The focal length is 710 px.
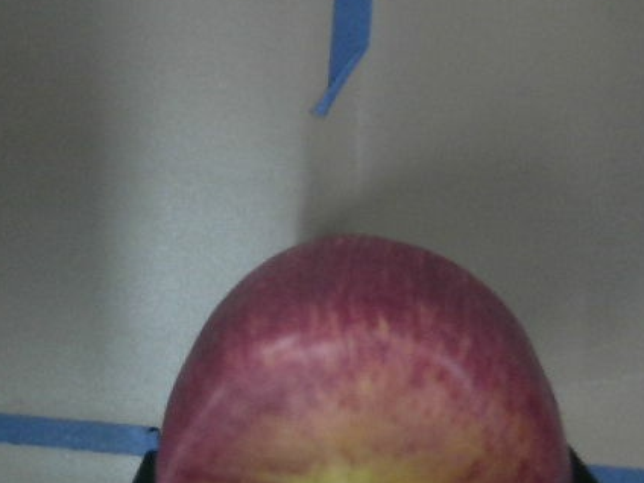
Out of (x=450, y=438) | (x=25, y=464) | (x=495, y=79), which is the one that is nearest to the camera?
(x=450, y=438)

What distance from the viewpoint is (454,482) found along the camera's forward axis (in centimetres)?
10.5

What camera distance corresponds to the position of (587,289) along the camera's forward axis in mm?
193

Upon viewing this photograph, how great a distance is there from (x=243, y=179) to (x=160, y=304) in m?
0.044

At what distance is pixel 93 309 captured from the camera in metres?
0.204

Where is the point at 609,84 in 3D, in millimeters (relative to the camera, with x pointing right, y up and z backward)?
(73, 40, -180)

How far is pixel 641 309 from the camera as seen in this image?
7.59 inches

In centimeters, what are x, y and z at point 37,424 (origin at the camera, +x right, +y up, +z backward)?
(-8.6, -5.6, -21.4)

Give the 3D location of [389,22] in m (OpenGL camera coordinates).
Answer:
(0.017, 0.056, -0.180)

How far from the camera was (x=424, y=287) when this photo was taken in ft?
0.388

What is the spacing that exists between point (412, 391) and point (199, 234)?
0.106 metres

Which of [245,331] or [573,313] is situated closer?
[245,331]

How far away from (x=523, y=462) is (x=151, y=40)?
0.452ft

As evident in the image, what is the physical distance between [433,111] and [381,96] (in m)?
0.014

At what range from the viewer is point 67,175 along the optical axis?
0.195 meters

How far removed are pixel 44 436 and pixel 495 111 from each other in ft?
0.532

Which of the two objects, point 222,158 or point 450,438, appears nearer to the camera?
point 450,438

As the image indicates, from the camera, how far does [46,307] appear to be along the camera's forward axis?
20.5 cm

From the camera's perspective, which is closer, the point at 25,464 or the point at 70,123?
the point at 70,123

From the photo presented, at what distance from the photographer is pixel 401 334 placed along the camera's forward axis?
0.108 meters

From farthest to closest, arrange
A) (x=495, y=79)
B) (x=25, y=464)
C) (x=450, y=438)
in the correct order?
(x=25, y=464) > (x=495, y=79) > (x=450, y=438)

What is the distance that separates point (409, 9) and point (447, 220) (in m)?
0.056

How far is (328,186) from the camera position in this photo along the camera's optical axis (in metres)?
0.191
